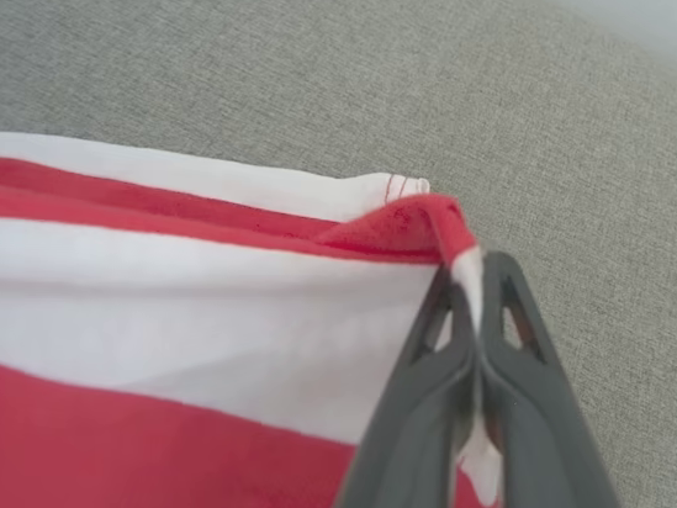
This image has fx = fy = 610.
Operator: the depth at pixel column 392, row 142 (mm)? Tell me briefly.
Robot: Looks like 249 millimetres.
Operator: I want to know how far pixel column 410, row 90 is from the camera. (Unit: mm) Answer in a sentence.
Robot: The depth is 262 millimetres.
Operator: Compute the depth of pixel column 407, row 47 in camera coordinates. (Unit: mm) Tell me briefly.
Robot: Roughly 275 millimetres.
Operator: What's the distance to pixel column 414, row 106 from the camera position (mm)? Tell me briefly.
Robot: Depth: 258 millimetres.
